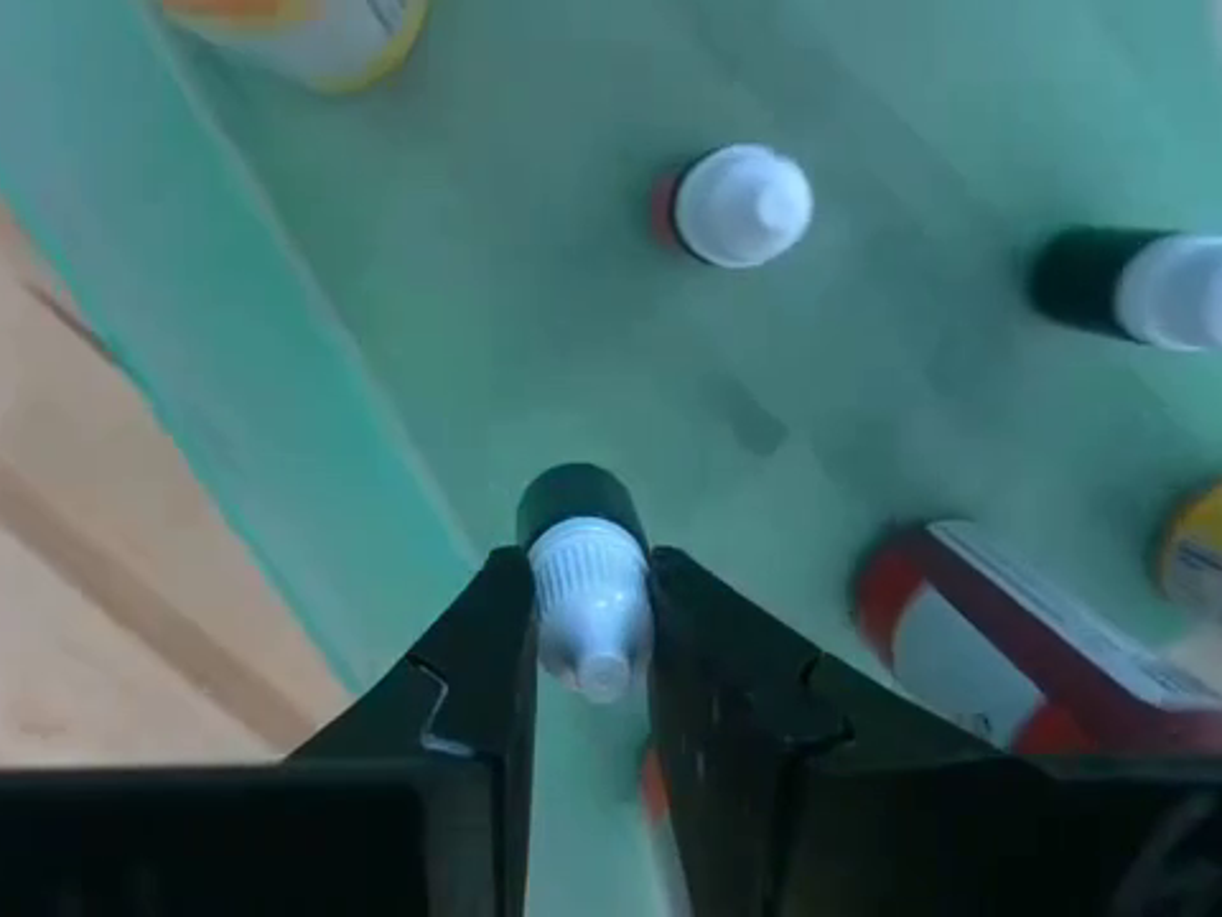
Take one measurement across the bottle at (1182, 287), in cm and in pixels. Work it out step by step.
True size ≈ 1.8 cm
Edges: (1176, 350), (1188, 236)
Size in pixels = √((1188 − 1176)² + (350 − 236)²) = 115 px
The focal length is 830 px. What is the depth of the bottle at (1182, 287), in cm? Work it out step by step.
Distance = focal length × true size / size in pixels = 830 × 1.8 / 115 = 13.0 cm
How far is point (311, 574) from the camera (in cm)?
17.6
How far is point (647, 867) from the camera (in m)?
0.199
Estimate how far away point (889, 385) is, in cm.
16.6
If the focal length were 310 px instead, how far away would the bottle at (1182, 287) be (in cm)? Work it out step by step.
Distance = focal length × true size / size in pixels = 310 × 1.8 / 115 = 4.9 cm
